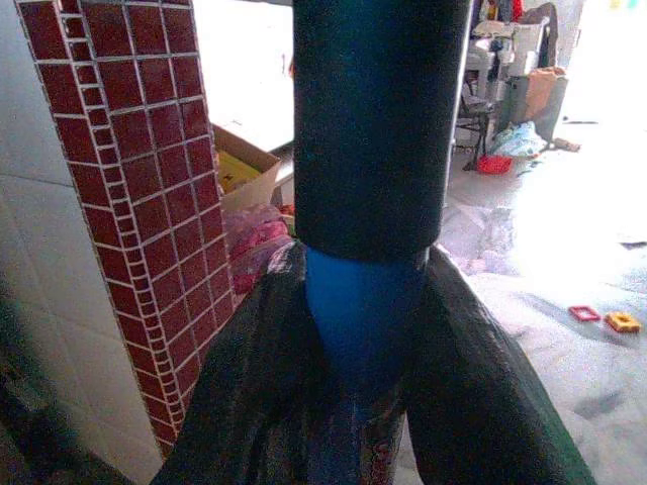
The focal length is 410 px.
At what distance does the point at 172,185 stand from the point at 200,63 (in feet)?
0.538

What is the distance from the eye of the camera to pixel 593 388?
3.483ft

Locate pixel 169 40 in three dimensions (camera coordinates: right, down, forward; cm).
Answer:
(-17.9, -23.1, 47.7)

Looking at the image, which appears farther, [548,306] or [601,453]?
[548,306]

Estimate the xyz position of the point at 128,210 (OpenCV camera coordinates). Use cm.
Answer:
(-21.9, -3.2, 46.1)

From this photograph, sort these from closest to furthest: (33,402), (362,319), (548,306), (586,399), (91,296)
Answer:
(362,319), (91,296), (33,402), (586,399), (548,306)

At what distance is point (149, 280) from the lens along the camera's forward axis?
501 mm

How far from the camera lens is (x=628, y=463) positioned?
89.5 centimetres

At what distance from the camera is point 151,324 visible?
521 millimetres

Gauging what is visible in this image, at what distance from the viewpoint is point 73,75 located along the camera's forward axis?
1.295 feet

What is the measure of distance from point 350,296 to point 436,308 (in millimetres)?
15

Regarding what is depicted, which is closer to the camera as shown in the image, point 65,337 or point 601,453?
point 65,337

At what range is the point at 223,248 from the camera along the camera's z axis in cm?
62.9

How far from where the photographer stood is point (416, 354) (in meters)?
0.067

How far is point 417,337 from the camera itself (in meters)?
0.067

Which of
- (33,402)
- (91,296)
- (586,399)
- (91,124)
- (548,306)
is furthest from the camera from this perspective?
(548,306)

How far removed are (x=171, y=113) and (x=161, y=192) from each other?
96mm

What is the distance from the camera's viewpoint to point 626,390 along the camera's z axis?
1.050m

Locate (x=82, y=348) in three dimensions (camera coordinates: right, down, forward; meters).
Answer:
(-0.397, 0.180, 0.675)

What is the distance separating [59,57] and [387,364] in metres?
0.460

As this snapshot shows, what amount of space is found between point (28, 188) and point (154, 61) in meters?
0.252

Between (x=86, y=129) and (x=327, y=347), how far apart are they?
0.445 metres

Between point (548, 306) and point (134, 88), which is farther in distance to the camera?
point (548, 306)
